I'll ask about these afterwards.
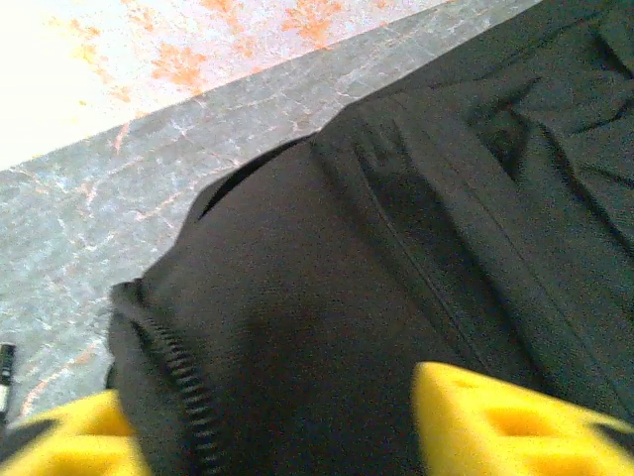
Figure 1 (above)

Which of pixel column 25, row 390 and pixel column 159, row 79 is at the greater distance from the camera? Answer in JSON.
{"value": "pixel column 159, row 79"}
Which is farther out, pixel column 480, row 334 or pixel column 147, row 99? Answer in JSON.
{"value": "pixel column 147, row 99"}
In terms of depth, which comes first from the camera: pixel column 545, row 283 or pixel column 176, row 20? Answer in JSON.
{"value": "pixel column 545, row 283"}
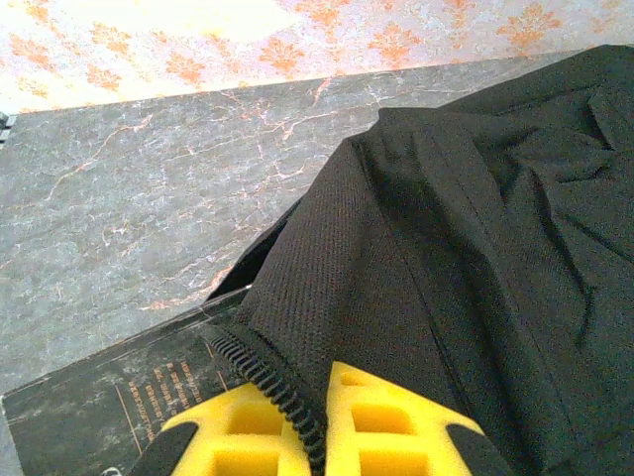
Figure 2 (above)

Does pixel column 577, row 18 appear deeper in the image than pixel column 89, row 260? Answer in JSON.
{"value": false}
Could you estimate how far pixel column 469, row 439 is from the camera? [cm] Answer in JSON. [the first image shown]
{"value_cm": 6.2}
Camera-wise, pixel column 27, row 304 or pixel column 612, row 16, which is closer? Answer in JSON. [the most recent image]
{"value": "pixel column 612, row 16"}
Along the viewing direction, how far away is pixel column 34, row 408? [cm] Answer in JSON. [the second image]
{"value_cm": 20.4}
